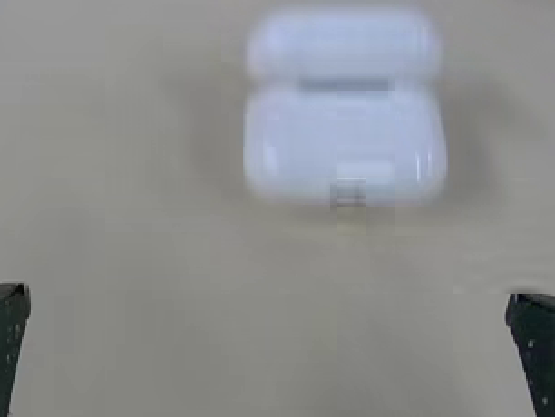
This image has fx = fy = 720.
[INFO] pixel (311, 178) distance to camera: 17.6 centimeters
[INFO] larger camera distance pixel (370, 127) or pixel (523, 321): pixel (370, 127)
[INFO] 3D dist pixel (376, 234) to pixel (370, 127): 2.6 centimeters
